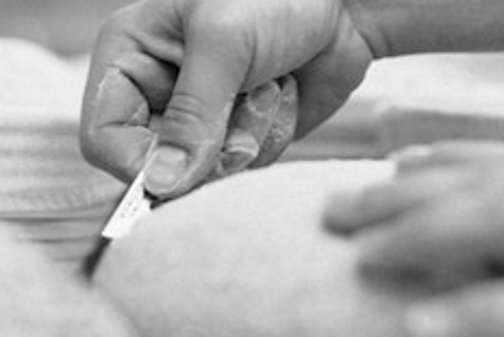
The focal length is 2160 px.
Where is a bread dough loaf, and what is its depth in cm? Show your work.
Location: (259, 279)
Edges: (103, 257), (416, 296)
Apparent span = sqrt((416 - 103)^2 + (296 - 257)^2) = 315 px
True span: about 12.6 cm
Depth = focal length * true span / apparent span = 2160 * 12.6 / 315 = 86.4 cm
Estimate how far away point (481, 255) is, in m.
0.802
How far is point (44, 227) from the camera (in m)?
0.982
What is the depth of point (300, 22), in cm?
107.6
